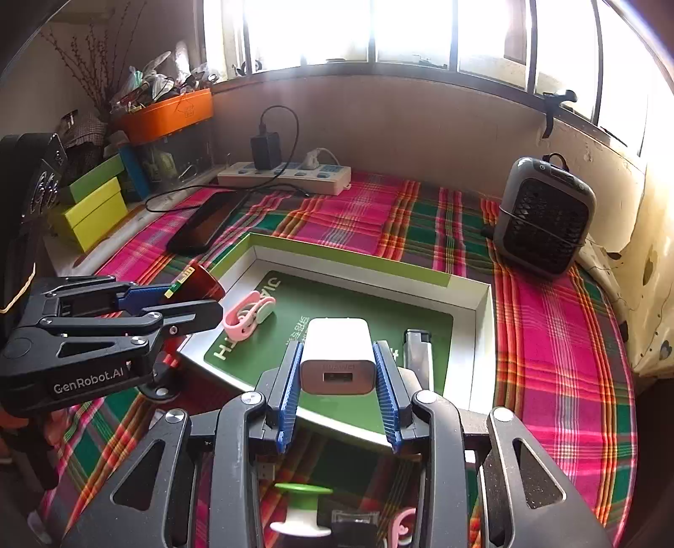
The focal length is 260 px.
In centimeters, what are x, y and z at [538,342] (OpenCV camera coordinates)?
(19.8, 5.8, 19.0)

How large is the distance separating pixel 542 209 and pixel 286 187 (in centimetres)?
38.0

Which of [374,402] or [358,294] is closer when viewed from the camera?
[374,402]

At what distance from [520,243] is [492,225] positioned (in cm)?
10.4

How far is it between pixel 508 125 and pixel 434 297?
0.343 metres

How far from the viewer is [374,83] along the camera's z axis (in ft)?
1.146

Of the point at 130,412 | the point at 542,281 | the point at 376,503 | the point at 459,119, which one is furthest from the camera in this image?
the point at 459,119

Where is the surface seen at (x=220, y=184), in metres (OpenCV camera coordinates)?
(-0.229, -0.197, 0.457)

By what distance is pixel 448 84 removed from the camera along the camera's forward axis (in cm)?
30.1

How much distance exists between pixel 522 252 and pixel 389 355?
0.255 m

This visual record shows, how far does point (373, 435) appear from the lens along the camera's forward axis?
0.150 meters

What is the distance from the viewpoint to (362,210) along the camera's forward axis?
0.358 metres

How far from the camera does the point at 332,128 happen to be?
435 millimetres

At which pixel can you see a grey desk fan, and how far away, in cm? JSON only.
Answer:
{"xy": [544, 219], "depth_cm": 21.4}

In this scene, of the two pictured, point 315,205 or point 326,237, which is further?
point 315,205

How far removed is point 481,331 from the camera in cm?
18.8

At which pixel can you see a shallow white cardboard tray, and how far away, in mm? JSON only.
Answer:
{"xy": [480, 337], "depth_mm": 186}

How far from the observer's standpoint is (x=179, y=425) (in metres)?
0.061

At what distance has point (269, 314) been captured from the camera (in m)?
0.226
